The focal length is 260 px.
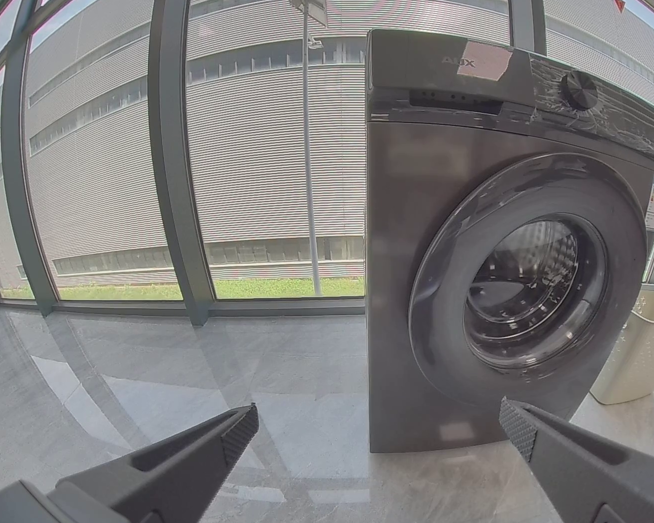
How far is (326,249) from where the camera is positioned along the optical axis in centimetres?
118.0

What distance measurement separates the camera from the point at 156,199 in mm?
1131

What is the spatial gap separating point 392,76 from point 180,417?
1.00 meters

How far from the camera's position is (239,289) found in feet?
4.28

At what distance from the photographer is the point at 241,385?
2.719ft

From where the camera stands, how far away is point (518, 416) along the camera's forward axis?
6.7 cm

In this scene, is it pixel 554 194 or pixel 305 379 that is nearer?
pixel 554 194

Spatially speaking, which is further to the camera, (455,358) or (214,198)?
(214,198)

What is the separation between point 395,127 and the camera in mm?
287

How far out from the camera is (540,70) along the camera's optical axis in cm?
22.2

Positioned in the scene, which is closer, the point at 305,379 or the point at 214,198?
the point at 305,379

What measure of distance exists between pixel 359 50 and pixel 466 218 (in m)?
0.94

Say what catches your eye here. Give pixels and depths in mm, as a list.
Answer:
- lamp post (306, 145): 1022 mm

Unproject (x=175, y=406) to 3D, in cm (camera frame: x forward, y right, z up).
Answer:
(74.2, -52.3, -46.9)

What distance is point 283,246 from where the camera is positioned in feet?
3.92

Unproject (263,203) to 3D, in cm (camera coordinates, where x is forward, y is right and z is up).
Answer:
(113.0, -28.2, 25.3)

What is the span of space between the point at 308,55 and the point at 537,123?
0.96m

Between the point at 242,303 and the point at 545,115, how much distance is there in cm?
131.9
